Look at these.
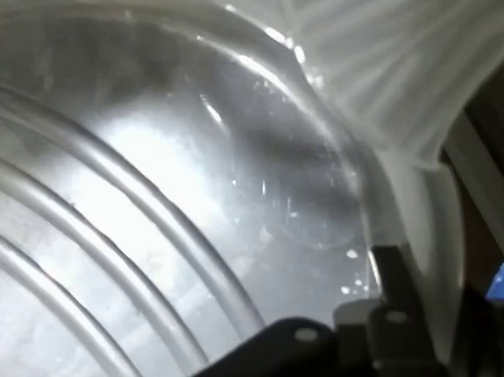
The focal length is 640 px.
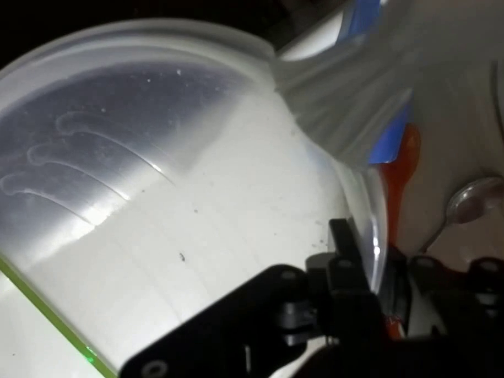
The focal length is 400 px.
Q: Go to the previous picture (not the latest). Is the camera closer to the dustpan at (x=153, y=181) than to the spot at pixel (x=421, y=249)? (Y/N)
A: N
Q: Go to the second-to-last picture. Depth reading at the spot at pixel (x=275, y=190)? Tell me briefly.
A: Somewhere near 19.4 cm.
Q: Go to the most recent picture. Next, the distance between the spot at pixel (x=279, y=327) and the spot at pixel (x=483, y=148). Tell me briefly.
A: It's about 28.5 cm.
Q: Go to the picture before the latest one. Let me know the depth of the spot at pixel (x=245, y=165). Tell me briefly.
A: Somewhere near 19.6 cm.
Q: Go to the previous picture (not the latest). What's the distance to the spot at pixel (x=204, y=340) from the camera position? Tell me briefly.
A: The depth is 19.9 cm.
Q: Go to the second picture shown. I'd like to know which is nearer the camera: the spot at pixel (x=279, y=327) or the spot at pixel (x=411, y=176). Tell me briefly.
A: Going with the spot at pixel (x=279, y=327).
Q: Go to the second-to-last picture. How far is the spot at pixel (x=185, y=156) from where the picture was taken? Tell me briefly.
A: Depth: 20.1 cm.
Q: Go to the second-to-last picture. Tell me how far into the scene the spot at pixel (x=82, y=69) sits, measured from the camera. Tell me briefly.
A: 20.3 cm or so.
